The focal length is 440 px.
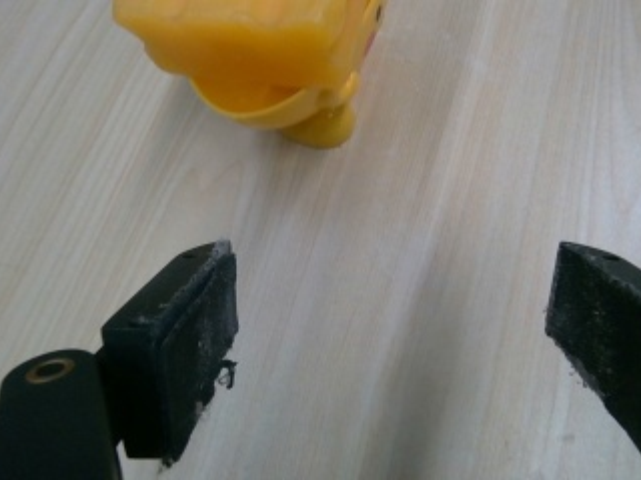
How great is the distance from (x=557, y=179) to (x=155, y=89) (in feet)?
0.664

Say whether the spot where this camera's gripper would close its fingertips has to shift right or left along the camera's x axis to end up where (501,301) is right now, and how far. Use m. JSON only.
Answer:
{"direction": "right", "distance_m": 0.053}

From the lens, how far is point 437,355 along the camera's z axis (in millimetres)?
166

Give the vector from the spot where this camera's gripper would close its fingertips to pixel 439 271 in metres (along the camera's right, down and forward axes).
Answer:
(0.030, 0.005, 0.063)

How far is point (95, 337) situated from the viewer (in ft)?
0.655

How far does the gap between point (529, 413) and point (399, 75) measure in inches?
6.17

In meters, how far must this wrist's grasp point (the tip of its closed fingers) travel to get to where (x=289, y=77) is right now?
0.072

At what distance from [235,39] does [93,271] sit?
13.5 cm

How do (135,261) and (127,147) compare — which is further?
(127,147)

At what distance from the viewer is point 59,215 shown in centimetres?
22.4

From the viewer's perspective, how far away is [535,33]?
19.6 cm

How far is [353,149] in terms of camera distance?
200mm

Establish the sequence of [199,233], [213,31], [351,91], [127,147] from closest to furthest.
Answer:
[213,31]
[351,91]
[199,233]
[127,147]

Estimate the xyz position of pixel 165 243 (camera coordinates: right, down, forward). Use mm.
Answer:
(-71, 1, 206)

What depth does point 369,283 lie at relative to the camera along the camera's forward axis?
18.0 cm

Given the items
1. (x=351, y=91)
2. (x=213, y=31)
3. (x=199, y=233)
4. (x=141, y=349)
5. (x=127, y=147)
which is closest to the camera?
(x=141, y=349)

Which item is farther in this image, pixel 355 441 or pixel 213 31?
pixel 355 441

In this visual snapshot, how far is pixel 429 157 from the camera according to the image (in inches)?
7.49

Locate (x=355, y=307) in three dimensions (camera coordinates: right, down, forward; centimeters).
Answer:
(1.5, 2.8, 17.9)

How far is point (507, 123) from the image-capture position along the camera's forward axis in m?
0.187

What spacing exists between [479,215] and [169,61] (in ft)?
0.427

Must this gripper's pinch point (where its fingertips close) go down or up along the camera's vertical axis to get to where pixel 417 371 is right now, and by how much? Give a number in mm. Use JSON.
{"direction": "down", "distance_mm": 43}

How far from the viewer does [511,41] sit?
0.198 m

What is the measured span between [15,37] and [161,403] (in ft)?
0.957

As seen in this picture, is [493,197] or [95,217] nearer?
[493,197]

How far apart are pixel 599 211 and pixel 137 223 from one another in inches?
8.04

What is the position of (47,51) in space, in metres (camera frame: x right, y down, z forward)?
(-0.156, -0.108, 0.260)
